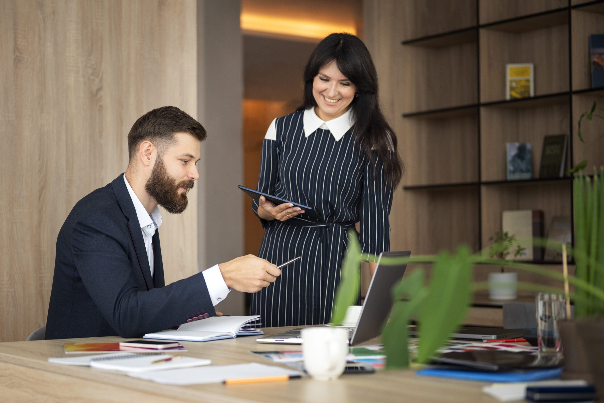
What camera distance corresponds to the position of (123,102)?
269cm

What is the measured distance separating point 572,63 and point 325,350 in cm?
305

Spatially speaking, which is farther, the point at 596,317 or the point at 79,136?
the point at 79,136

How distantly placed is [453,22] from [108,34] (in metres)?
2.53

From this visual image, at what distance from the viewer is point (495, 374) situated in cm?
93

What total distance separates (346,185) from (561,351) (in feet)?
3.76

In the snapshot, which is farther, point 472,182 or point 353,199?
point 472,182

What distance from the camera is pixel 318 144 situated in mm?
2252

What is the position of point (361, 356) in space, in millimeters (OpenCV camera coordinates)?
(106, 276, 1144)

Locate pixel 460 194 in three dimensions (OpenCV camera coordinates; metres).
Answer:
(1.06, -0.04, 4.30)

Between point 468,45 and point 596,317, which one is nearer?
point 596,317

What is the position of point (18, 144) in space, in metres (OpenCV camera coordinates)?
(-1.05, -0.21, 2.38)

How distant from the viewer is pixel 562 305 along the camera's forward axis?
3.84 ft

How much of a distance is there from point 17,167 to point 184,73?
85 centimetres

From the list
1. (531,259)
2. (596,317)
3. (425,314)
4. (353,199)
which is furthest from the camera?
(531,259)

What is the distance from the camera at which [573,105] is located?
11.4ft

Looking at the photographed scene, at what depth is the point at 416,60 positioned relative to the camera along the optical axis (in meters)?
4.34

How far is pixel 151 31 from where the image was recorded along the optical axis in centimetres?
282

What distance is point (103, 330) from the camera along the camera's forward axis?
167 centimetres

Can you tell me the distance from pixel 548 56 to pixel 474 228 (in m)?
1.16

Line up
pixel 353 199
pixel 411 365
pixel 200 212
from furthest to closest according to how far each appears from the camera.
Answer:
pixel 200 212 → pixel 353 199 → pixel 411 365

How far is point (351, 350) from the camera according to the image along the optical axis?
4.02 feet

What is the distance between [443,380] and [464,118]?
3569 millimetres
